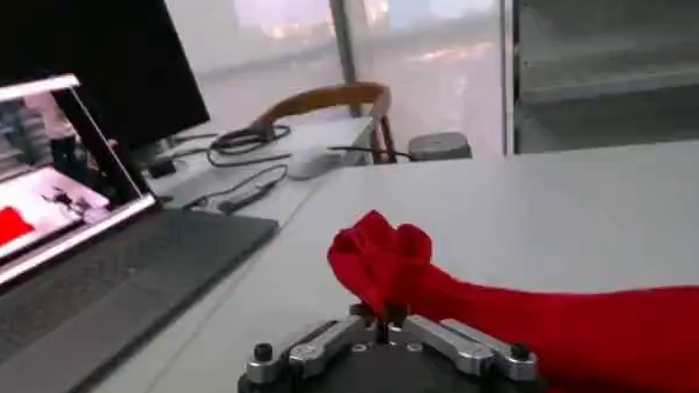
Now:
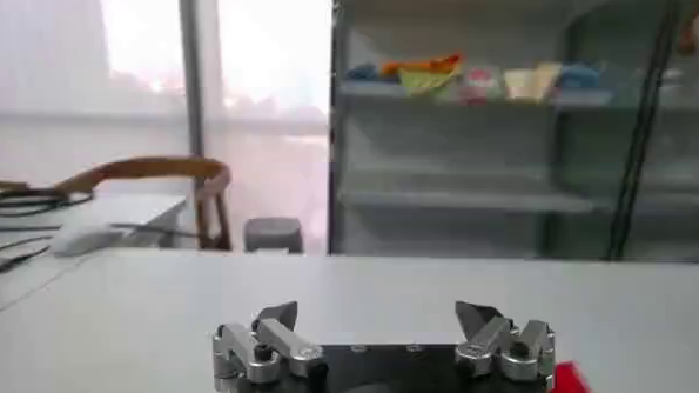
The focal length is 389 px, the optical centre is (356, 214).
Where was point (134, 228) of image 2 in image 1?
[345, 150]
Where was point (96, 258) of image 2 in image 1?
[331, 178]
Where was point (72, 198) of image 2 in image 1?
[276, 132]
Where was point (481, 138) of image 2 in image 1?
out of view
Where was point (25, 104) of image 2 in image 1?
[202, 63]
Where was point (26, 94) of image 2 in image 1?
[202, 54]
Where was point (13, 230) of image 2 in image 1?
[249, 163]
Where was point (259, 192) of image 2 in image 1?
[415, 111]
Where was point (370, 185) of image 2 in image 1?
[555, 78]
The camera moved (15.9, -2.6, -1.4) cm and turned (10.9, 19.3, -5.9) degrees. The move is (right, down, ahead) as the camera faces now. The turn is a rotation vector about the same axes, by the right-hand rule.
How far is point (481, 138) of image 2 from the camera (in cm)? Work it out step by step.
In image 1: out of view, so can't triangulate
Depth by eye ≈ 164.3 cm
